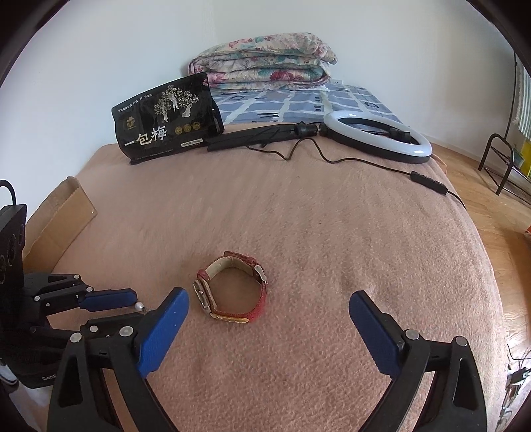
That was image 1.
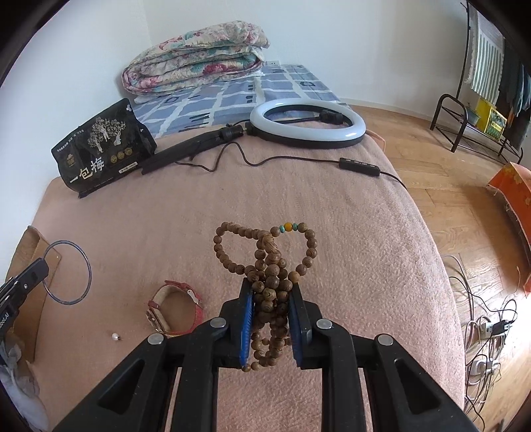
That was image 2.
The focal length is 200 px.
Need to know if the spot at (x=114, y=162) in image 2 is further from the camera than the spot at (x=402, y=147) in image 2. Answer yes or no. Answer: no
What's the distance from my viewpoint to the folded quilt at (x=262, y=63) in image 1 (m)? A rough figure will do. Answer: I'd say 0.75 m.
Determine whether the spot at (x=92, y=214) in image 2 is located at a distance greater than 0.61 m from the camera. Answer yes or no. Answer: no
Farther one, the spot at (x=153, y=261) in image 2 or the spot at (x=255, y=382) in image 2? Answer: It would be the spot at (x=153, y=261) in image 2.
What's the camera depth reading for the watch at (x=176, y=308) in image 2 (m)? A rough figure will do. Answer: Depth: 0.19 m.
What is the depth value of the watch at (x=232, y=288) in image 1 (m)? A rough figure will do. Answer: The depth is 0.17 m.
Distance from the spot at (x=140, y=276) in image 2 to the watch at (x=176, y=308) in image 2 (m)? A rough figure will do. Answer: Approximately 0.07 m.
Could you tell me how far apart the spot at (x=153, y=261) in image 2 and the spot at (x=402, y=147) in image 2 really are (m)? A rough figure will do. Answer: My estimate is 1.27 m.
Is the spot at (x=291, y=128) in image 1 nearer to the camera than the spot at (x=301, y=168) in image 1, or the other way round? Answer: Closer: the spot at (x=301, y=168) in image 1
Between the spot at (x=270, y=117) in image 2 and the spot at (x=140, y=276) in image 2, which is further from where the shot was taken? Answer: The spot at (x=270, y=117) in image 2, by depth.
